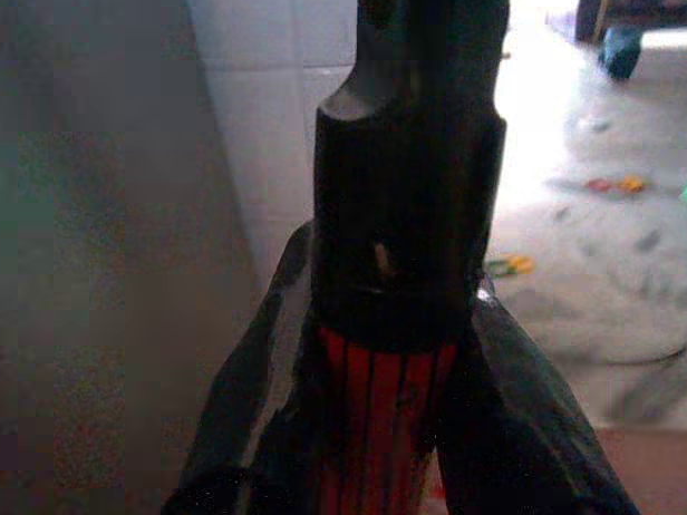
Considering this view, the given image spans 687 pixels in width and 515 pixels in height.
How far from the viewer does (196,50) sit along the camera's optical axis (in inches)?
22.47

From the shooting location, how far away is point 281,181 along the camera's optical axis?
671 mm

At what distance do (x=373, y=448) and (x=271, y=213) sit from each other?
2.137ft

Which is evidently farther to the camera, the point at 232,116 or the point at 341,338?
the point at 232,116

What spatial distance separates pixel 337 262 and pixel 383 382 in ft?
0.063

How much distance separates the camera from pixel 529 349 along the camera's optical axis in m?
0.064

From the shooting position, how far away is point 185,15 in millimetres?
542

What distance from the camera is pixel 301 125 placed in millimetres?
617

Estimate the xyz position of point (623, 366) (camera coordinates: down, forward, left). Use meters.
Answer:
(0.246, 1.032, -0.635)

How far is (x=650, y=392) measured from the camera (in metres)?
0.971

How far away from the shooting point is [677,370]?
3.330 ft

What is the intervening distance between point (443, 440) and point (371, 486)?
16 millimetres

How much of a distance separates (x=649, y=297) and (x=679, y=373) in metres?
0.263

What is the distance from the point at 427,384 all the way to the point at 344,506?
0.034m

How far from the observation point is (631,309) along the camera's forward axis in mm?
1179

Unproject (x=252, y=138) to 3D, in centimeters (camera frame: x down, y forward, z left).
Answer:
(-16.6, 63.7, 12.7)

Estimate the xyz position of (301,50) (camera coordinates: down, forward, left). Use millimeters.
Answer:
(-254, 559, 51)

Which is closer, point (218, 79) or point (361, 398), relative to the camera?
point (361, 398)

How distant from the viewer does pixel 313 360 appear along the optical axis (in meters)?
0.062

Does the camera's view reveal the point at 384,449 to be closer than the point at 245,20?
Yes

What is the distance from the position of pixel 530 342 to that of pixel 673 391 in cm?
115.9
